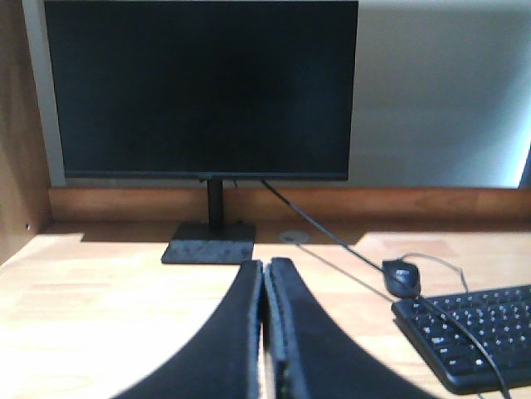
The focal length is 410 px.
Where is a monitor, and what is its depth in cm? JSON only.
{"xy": [212, 91], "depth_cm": 72.5}
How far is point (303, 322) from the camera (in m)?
0.081
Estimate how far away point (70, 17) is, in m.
0.687
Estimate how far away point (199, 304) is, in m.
0.656
